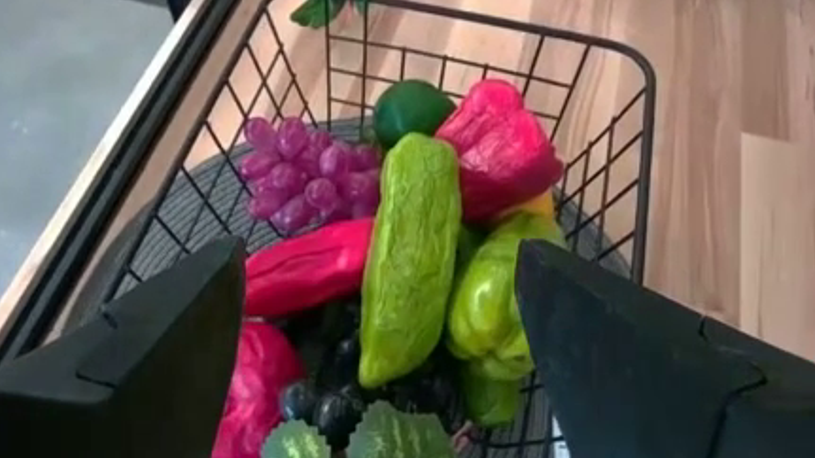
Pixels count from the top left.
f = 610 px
If the red chili at [305, 271] and the red bell pepper at [511, 167] traded places in a tray, with the red bell pepper at [511, 167] moving to where the red chili at [305, 271] is, which way in the image would the red bell pepper at [511, 167] move, right or left? -> Left.
If this image were rotated a full 360 degrees, on which side of the red chili at [305, 271] would the red bell pepper at [511, 167] be, left or right? -> Right.
